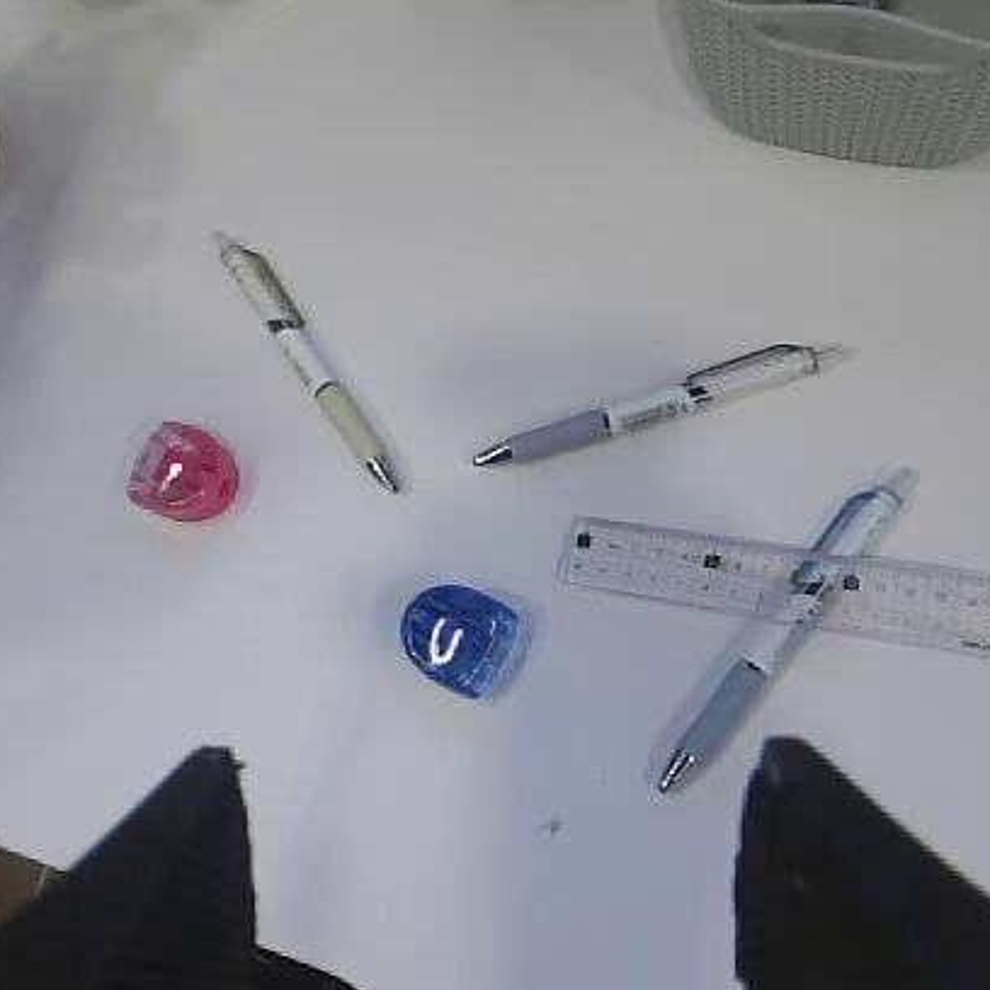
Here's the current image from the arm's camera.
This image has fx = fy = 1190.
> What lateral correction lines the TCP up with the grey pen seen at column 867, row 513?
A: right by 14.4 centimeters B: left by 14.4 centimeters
A
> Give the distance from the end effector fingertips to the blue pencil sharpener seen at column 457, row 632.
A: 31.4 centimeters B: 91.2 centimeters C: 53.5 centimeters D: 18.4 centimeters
A
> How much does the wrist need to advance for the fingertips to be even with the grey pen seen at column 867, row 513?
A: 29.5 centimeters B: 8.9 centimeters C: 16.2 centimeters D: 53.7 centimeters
A
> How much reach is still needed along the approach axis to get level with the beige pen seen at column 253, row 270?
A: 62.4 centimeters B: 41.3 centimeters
B
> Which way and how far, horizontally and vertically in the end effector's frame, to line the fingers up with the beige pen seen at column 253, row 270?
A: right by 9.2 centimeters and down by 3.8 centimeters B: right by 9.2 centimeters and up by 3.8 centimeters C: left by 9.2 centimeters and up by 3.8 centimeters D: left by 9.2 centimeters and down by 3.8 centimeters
D
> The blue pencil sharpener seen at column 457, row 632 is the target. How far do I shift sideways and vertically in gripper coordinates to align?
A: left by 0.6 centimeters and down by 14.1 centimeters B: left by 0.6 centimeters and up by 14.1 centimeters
A
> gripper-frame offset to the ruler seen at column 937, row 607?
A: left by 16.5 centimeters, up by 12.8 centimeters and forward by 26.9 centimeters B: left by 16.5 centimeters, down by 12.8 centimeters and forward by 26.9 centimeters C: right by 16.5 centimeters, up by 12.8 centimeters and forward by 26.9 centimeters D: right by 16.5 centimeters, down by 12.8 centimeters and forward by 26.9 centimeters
D
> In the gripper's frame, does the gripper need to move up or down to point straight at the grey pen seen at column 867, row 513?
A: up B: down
B
